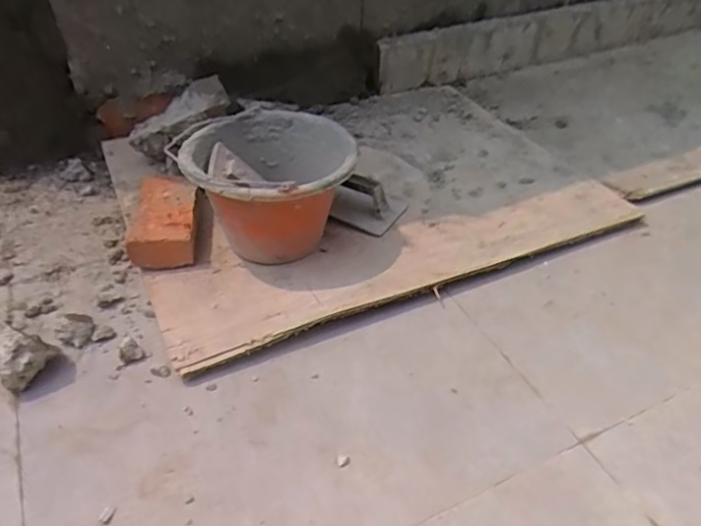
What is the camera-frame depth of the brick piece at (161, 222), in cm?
95.3
